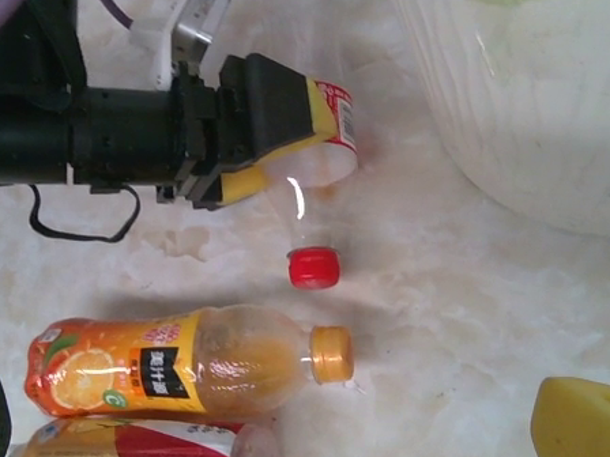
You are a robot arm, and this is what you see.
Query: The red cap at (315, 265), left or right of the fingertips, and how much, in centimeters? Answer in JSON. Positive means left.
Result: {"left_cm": -2.8}
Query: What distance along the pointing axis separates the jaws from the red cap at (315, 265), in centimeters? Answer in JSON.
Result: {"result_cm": 19.3}
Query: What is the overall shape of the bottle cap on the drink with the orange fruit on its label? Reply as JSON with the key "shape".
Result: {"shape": "cylindrical"}
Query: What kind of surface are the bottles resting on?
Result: They are on a pale, marbled surface that looks like stone or tile.
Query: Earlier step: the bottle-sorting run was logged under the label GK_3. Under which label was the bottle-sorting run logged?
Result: The run was logged under the label GK_3.
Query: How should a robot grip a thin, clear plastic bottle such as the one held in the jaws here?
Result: Grip it gently but securely around the body so the thin plastic isn't crushed.
